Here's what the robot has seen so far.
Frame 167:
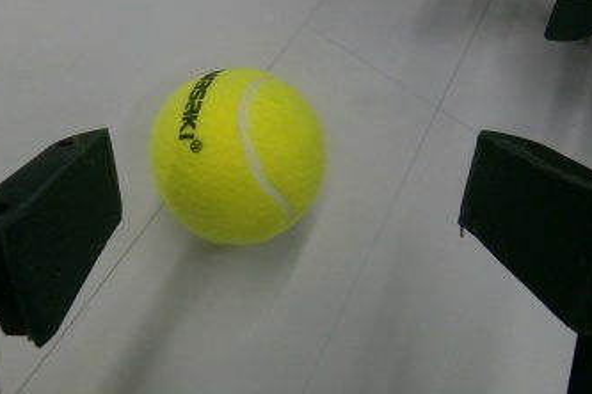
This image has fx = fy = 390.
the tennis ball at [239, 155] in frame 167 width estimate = 6.1 cm
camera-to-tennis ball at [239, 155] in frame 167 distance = 12.0 cm
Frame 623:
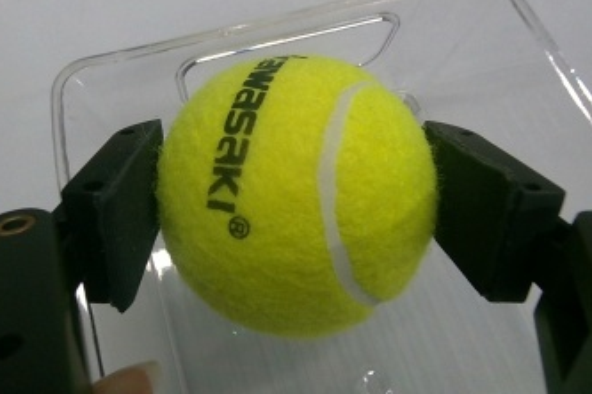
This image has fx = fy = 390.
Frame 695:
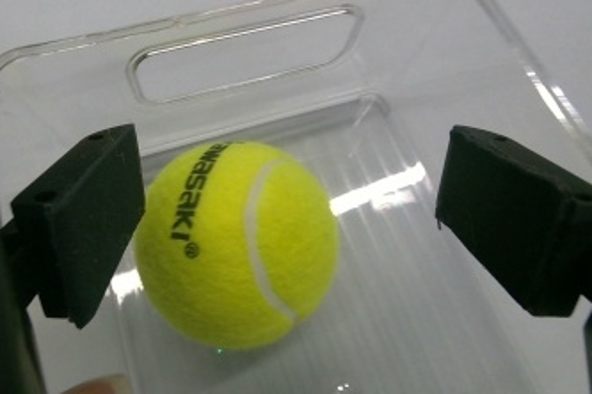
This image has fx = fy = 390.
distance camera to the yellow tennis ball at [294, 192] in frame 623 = 7.7 cm
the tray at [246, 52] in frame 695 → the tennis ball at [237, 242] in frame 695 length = 13.0 cm
